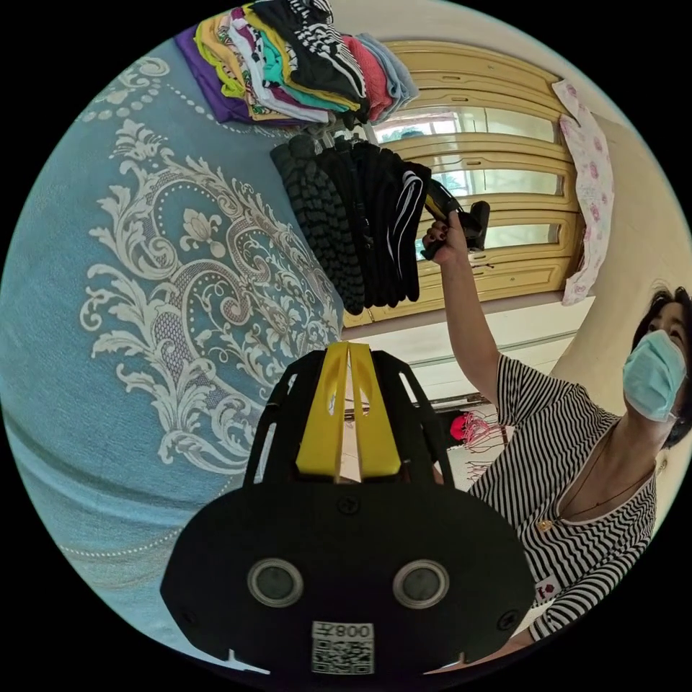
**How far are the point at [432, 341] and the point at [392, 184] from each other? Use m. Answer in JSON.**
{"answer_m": 1.436}

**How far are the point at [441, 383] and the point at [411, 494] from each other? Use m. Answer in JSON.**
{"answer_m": 2.203}

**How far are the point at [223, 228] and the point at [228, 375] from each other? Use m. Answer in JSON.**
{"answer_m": 0.137}

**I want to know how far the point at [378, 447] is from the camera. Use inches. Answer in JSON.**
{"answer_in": 2.7}

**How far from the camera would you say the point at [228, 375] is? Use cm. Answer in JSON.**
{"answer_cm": 14.4}

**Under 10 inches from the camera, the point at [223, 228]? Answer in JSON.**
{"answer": true}

